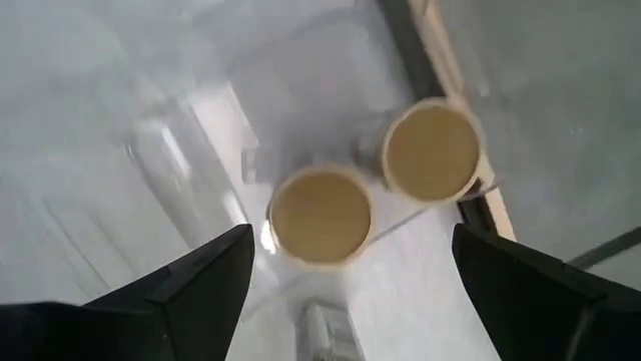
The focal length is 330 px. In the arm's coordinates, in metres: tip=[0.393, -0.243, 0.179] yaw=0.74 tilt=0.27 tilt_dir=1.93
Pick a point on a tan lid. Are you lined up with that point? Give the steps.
Tan lid: pixel (322, 207)
Spot straight below the gripper: (331, 202)
Gap right in the picture ~ -0.006 m
Gap up in the picture ~ -0.002 m
Picture right, in the arm's axes = (cos(yaw), sin(yaw)) = (cos(0.74), sin(0.74)) = (0.738, 0.674)
Picture up, in the arm's axes = (-sin(yaw), cos(yaw)) = (-0.674, 0.738)
Move = gap right * picture right + gap up * picture up = -0.006 * (0.738, 0.674) + (-0.002) * (-0.674, 0.738) = (-0.003, -0.006) m
New position = tip + move = (0.393, -0.243) + (-0.003, -0.006) = (0.390, -0.249) m
Distance to move = sqrt((-0.003)**2 + (-0.006)**2) = 0.007 m
Lined up (within 0.02 m)? 0.007 < 0.02, so yes
